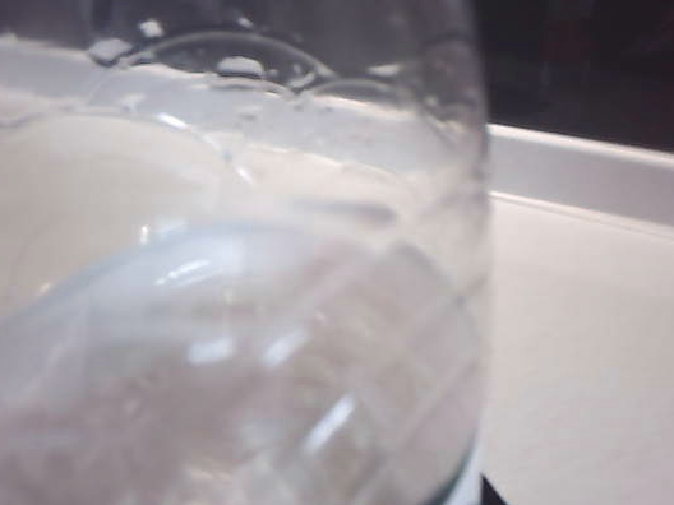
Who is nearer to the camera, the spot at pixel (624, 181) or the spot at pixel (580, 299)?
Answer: spot at pixel (580, 299)
